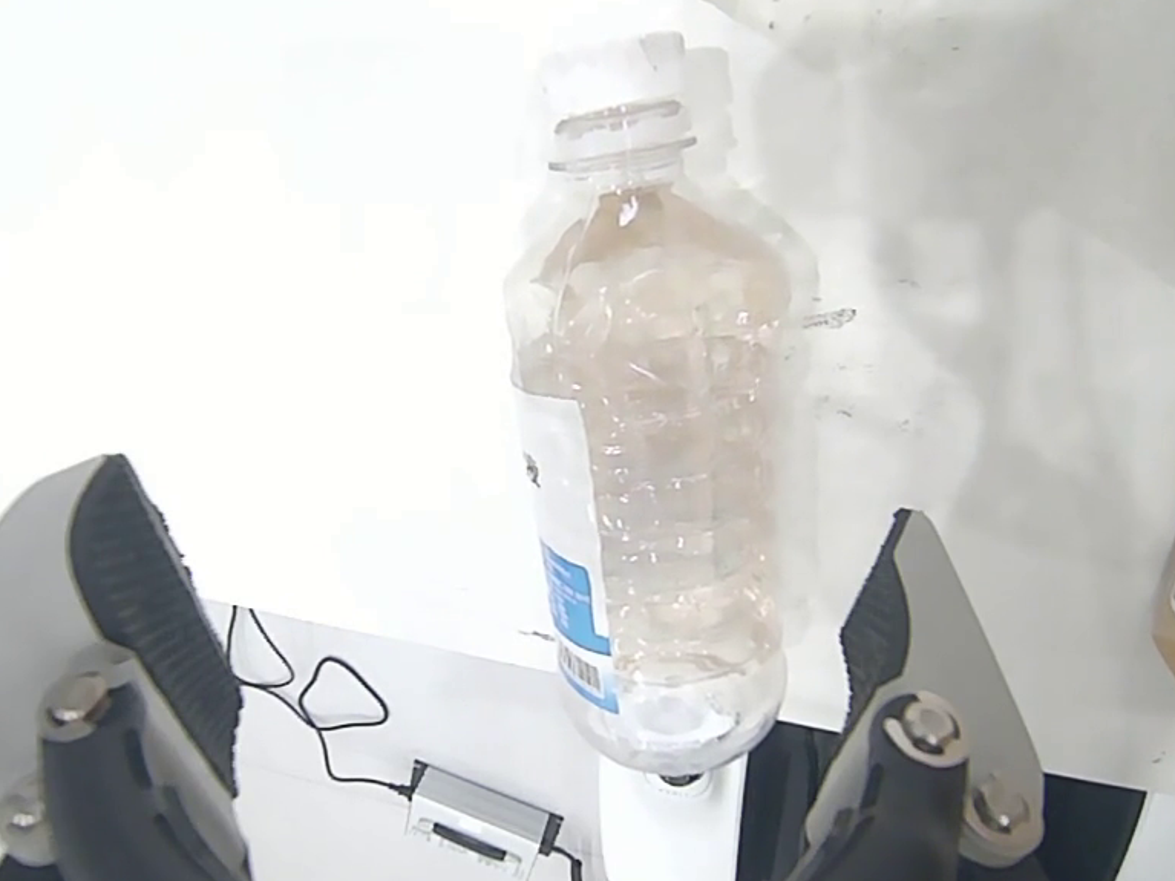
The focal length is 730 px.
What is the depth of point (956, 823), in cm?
7.4
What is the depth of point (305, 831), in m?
1.529
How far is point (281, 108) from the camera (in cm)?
20.8
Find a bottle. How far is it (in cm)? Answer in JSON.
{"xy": [647, 313], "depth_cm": 15.4}
